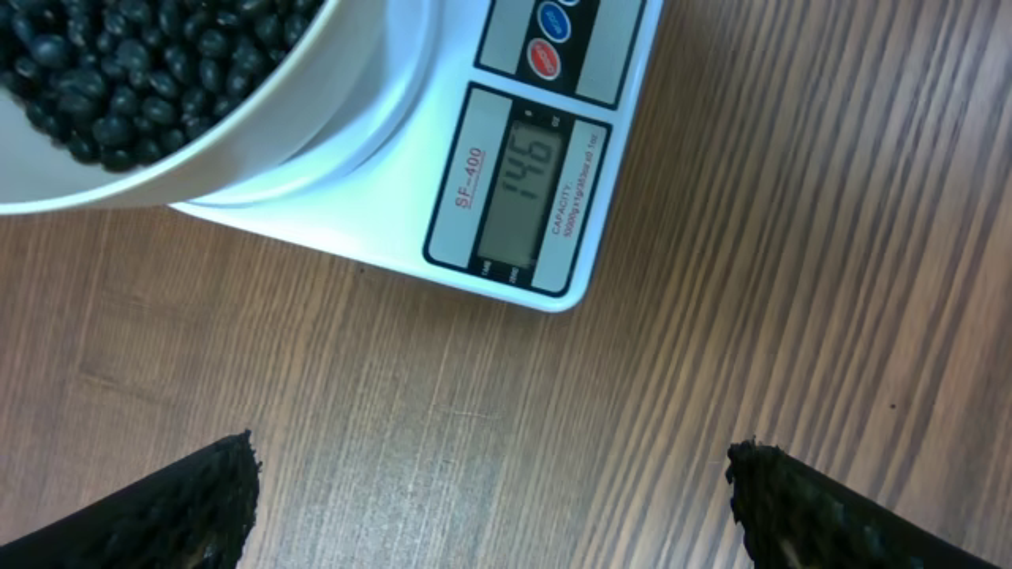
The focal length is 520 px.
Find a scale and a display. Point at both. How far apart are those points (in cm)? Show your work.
Scale: at (448, 187), depth ≈ 18.6 cm
Display: at (532, 152), depth ≈ 18.8 cm
Difference across the image ≈ 3.3 cm
Depth difference = 18.8 - 18.6 = 0.2 cm
Distance = √(difference across the image² + depth difference²) = √(3.3² + 0.2²) = 3.3 cm
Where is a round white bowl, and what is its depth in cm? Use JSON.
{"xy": [290, 108], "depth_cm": 11.6}
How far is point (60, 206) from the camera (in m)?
0.104
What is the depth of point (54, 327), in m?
0.211
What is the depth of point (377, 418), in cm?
20.8
